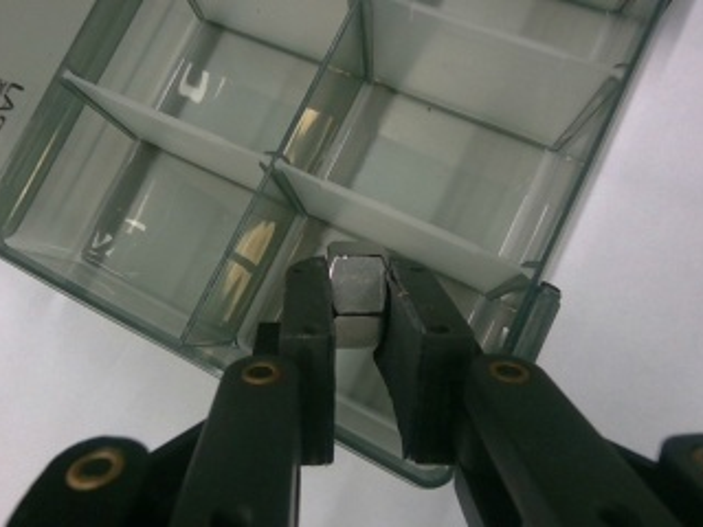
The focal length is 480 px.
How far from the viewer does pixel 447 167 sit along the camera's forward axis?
5.88 inches

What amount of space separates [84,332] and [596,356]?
6.23 inches

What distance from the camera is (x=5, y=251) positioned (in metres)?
0.115

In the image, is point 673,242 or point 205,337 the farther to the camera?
point 673,242

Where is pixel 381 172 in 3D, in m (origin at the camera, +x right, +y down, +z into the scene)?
(0.009, -0.029, 0.150)

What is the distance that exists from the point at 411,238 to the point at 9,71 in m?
0.161

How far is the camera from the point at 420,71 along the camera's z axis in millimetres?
137

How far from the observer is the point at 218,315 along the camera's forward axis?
0.396ft

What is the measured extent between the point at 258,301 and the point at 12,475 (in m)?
0.100

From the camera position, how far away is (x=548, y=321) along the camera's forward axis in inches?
4.52

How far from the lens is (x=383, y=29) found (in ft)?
0.410

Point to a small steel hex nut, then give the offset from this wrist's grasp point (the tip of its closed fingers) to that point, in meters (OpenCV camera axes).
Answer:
(356, 282), offset (-0.001, -0.003, -0.016)

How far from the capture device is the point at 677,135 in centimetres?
14.7

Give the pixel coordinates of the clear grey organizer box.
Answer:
(181, 207)

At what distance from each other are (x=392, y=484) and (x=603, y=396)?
64 millimetres

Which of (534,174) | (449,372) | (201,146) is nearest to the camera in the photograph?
(449,372)

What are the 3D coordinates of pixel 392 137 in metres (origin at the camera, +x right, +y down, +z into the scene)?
(0.013, -0.040, 0.152)

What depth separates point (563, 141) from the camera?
0.141 metres

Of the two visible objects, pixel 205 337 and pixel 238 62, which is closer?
pixel 205 337
